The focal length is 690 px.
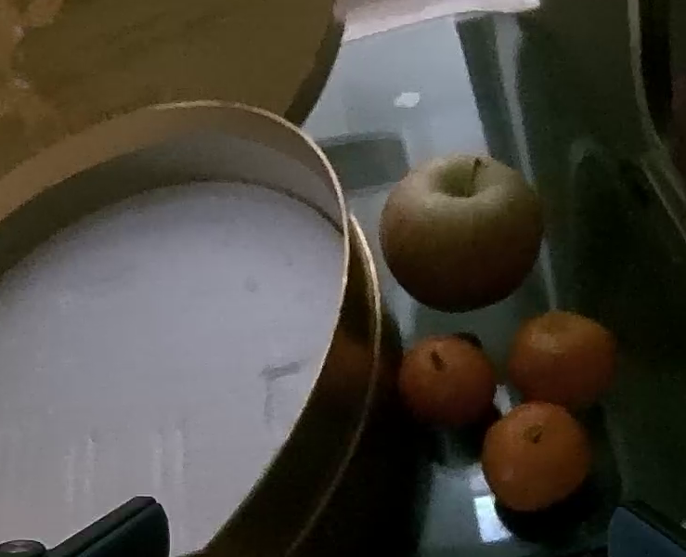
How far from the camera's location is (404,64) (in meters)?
0.562

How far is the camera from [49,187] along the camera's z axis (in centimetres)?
44.9

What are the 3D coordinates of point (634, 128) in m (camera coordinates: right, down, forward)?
(0.198, -0.108, 0.444)

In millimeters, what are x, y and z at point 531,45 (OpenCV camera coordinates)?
(150, -195, 536)

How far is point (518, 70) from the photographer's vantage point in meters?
0.519

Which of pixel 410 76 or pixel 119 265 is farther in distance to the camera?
pixel 410 76

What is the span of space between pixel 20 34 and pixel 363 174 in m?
0.299

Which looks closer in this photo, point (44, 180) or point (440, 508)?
point (440, 508)

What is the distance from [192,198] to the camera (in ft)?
1.496

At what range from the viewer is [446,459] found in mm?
315

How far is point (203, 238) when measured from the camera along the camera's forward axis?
16.94 inches

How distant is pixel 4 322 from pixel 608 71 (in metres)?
0.472

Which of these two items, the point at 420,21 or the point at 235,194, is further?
the point at 420,21

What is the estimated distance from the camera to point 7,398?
404 mm

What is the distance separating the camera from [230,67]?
454 mm

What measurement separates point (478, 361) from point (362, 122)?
27.0 cm

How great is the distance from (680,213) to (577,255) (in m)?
0.073

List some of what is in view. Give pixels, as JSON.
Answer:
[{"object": "glass tabletop", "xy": [449, 135]}]
